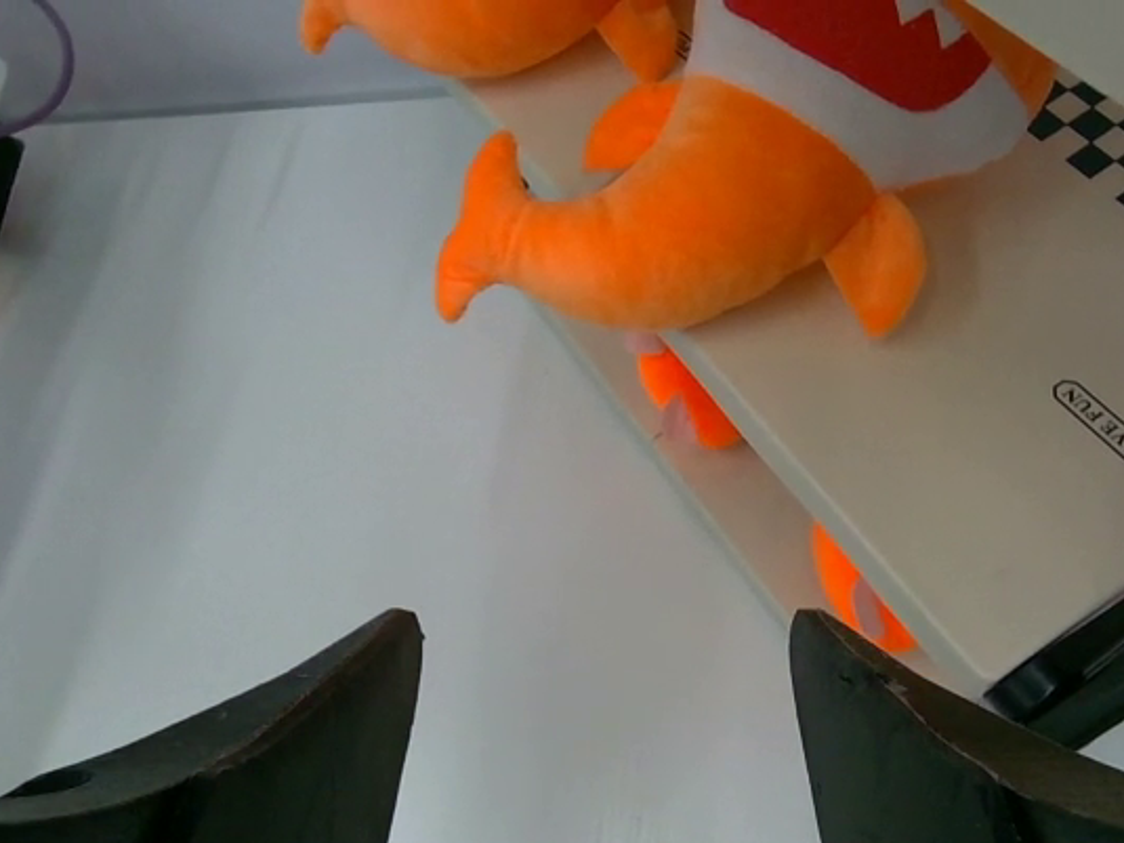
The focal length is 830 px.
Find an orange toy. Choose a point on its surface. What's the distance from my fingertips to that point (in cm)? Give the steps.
Where the fingertips would meet: at (603, 623), depth ≈ 14.9 cm
Orange toy: at (444, 36), depth ≈ 33.7 cm
Ahead = object depth - fingertip depth = 33.7 - 14.9 = 18.8 cm
Right of the fingertips ≈ -7.0 cm
Down from the fingertips ≈ -21.6 cm
Distance = √(ahead² + right² + down²) = √(18.8² + (-7.0)² + (-21.6)²) = 29.5 cm
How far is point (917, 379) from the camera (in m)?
0.275
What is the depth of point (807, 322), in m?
0.290
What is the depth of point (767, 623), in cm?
48.6
